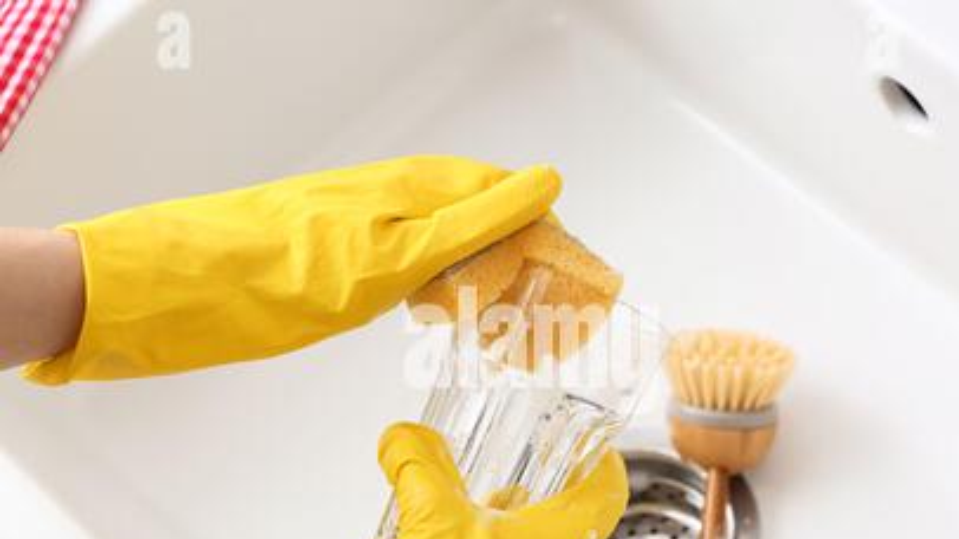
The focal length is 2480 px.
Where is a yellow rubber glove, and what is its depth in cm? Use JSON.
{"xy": [282, 261], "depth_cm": 106.4}
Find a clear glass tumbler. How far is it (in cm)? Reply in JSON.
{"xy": [535, 407], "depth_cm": 113.7}
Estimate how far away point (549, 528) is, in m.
1.092
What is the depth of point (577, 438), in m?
1.133
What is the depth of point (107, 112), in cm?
123.1
